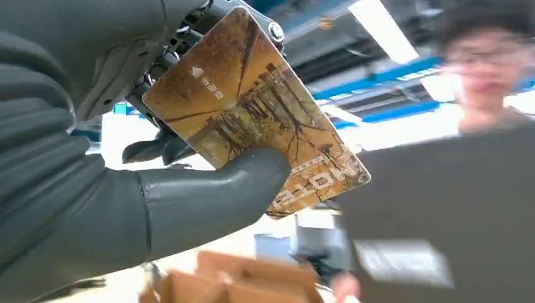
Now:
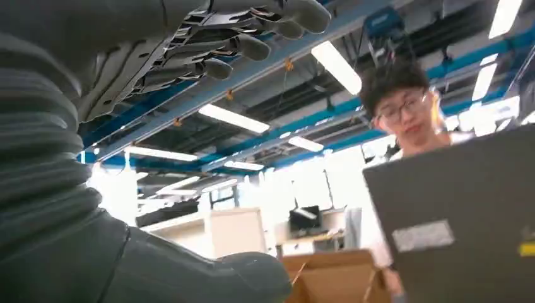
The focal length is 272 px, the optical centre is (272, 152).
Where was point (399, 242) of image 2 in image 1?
[366, 264]
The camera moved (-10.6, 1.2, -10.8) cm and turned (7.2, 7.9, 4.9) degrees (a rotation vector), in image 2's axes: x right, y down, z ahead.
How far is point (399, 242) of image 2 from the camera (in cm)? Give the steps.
Match in image 1: (366, 264)
Lens distortion: small
Corrected for the turn = (366, 264) rotated by (-7.2, -7.9, -4.9) degrees = (341, 294)
Shift in x = 341 − 399 = -58 px
Pixels from centre = 341 − 272 = 69 px
Depth = (focal length × move right − pixels from centre × move ahead) / shift = (272 × (-10.6) − 69 × (-10.8)) / (-58) = (-2883.2 − (-745.2)) / (-58) = -2138 / (-58) = 36.9 cm
